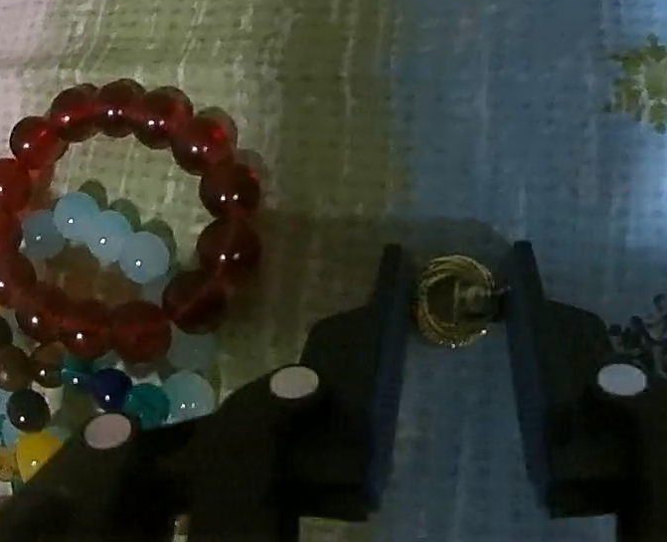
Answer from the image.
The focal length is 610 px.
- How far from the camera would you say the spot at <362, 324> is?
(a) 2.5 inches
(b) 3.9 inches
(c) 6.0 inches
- (b) 3.9 inches
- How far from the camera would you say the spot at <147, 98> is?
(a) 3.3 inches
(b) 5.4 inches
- (b) 5.4 inches
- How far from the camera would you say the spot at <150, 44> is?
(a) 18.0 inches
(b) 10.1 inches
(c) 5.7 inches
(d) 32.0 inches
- (c) 5.7 inches
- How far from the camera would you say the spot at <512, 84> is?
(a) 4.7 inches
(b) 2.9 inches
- (a) 4.7 inches
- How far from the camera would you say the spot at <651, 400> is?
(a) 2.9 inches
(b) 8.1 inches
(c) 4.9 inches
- (a) 2.9 inches
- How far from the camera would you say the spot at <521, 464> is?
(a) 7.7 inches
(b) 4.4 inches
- (b) 4.4 inches
